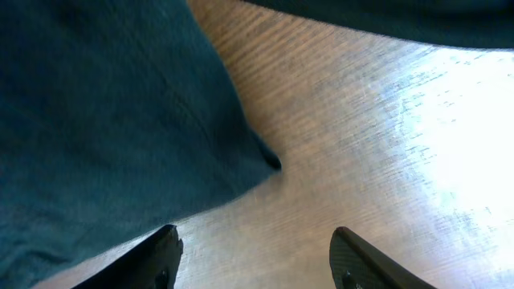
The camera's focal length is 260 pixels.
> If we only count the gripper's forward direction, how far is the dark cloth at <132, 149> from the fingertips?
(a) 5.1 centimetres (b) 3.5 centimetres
b
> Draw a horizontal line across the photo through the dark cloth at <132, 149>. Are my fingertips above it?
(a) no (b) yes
a
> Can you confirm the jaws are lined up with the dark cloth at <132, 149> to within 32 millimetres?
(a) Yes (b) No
b
